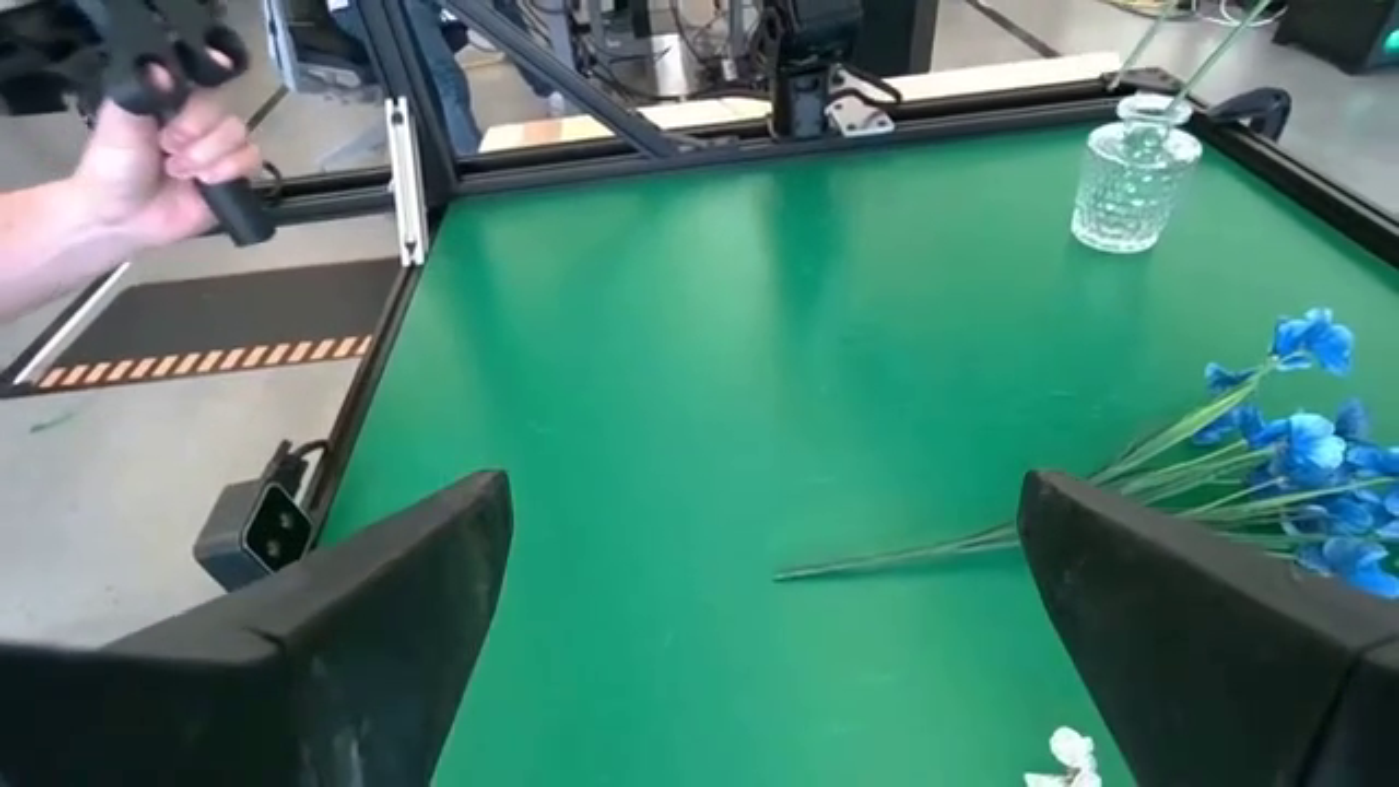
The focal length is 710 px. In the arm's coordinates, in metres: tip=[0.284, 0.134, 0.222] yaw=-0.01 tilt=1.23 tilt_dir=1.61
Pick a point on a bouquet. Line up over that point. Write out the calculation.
Bouquet: at (1284, 482)
Going straight down, the gripper lands: below the image
Gap right in the image ≈ 0.243 m
Gap up in the image ≈ 0.156 m
Image right, in the arm's axes = (cos(yaw), sin(yaw)) = (cos(-0.01), sin(-0.01)) = (1.000, -0.010)
Image up, in the arm's axes = (-sin(yaw), cos(yaw)) = (0.010, 1.000)
Move = gap right × image right + gap up × image up = 0.243 × (1.000, -0.010) + 0.156 × (0.010, 1.000) = (0.245, 0.154) m
Target = tip + move = (0.284, 0.134) + (0.245, 0.154) = (0.529, 0.288) m
Distance to move = √(0.245² + 0.154²) = 0.289 m
Already lined up (within 0.02 m)? 0.289 ≥ 0.02, so no
